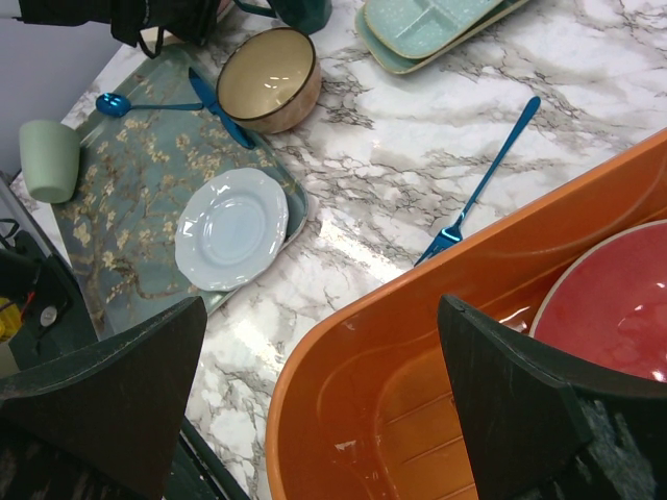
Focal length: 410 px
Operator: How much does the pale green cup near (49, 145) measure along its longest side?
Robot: 12.2 centimetres.
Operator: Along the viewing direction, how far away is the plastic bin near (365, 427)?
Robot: Its depth is about 31.2 centimetres.
